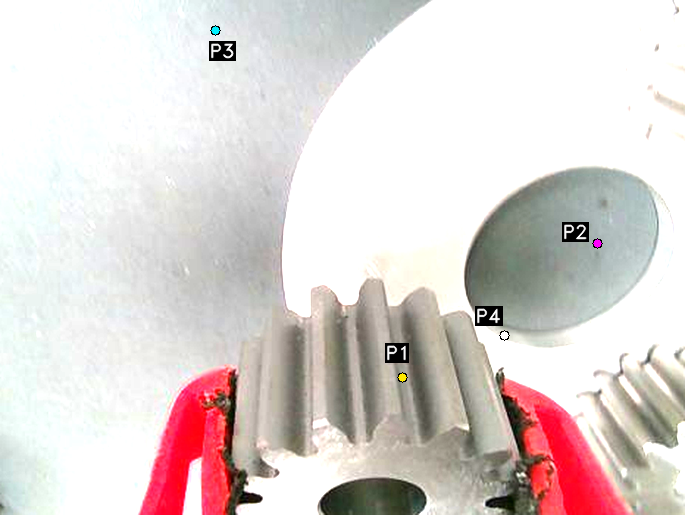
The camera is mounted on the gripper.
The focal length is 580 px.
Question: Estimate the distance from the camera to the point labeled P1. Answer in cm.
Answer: 8.0 centimeters.

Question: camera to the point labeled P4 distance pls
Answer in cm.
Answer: 16.1 centimeters.

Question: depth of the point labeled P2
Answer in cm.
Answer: 15.1 centimeters.

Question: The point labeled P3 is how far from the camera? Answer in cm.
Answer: 12.0 centimeters.

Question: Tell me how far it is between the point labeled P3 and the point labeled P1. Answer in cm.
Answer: 8.4 centimeters.

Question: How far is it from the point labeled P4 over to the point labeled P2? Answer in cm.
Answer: 3.4 centimeters.

